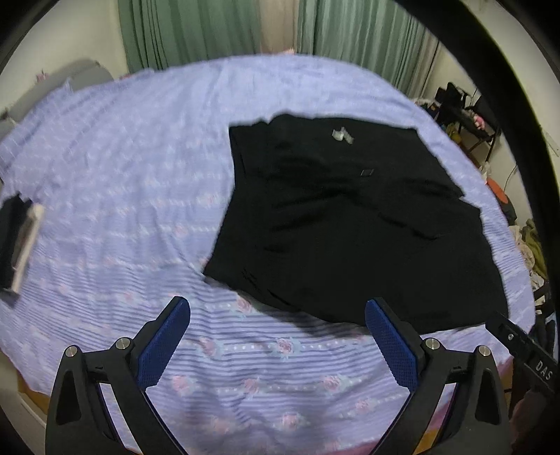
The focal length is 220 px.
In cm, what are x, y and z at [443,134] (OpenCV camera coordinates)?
(64.8, -39.6, 57.5)

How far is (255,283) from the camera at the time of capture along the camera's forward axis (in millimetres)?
230

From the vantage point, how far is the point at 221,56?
1512 mm

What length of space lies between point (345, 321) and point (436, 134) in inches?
29.80

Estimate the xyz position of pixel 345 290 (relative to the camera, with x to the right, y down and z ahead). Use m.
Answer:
(0.076, 0.059, 0.226)

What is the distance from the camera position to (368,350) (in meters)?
0.201

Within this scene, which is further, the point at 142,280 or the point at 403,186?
the point at 403,186

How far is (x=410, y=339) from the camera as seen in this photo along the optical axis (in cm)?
6.8

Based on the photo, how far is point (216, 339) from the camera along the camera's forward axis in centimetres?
20.4

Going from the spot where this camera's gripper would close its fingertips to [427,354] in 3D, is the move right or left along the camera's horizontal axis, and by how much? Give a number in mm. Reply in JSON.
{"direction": "right", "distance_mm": 58}

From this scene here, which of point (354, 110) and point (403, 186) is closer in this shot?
point (403, 186)

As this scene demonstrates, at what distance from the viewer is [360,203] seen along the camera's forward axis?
288 mm

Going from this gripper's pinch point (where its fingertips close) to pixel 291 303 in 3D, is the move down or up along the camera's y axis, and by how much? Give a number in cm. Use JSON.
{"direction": "down", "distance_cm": 3.4}

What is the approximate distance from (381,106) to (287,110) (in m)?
0.370

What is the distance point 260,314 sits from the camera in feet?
0.732

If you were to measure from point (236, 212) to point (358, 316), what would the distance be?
0.195m

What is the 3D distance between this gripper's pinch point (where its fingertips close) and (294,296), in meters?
0.095

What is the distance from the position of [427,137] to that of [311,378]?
28.68 inches

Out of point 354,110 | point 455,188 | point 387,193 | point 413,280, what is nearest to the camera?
point 413,280

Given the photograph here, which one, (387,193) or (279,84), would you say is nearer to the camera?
(387,193)

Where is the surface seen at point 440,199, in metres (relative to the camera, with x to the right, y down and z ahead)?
(0.312, -0.070, 0.319)

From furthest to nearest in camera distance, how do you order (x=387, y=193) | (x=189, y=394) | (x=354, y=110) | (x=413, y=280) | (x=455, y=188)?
(x=354, y=110)
(x=455, y=188)
(x=387, y=193)
(x=413, y=280)
(x=189, y=394)

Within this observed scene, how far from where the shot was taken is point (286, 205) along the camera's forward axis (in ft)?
0.931

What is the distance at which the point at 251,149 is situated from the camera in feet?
1.166

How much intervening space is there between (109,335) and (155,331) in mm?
212

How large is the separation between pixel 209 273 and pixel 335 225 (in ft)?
0.543

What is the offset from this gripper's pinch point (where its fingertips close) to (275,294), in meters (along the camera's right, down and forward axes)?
(0.000, 0.026, 0.091)
